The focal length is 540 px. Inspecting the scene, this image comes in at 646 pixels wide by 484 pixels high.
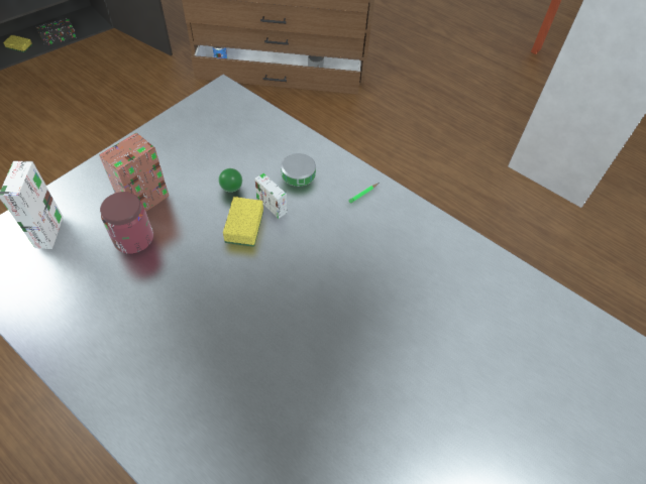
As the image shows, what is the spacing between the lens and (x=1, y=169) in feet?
7.610

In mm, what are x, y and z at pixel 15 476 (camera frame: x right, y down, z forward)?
(-918, 701, 1621)

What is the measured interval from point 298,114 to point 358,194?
1397 millimetres

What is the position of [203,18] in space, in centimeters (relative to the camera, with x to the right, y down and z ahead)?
(-53.6, -100.1, 243.2)

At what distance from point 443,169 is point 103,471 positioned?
1.756 metres

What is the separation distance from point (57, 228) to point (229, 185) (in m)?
0.393

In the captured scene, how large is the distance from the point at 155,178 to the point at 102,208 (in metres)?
0.149

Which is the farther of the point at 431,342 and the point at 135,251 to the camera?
the point at 135,251

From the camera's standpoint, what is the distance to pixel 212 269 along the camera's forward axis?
3.860ft

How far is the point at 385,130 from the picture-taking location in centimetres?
255.4

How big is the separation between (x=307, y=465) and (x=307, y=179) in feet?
2.133

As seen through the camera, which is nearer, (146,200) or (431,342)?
(431,342)

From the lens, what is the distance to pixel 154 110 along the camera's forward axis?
8.441 feet

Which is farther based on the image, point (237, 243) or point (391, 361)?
point (237, 243)

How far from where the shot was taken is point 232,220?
1.209 m

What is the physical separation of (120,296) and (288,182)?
0.465 m

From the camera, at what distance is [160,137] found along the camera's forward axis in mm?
1403

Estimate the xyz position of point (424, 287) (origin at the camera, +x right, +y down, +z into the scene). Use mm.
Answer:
(219, 99, 1171)

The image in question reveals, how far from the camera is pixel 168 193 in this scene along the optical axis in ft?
4.203

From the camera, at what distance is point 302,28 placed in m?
2.425

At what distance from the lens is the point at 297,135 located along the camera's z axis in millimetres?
1428
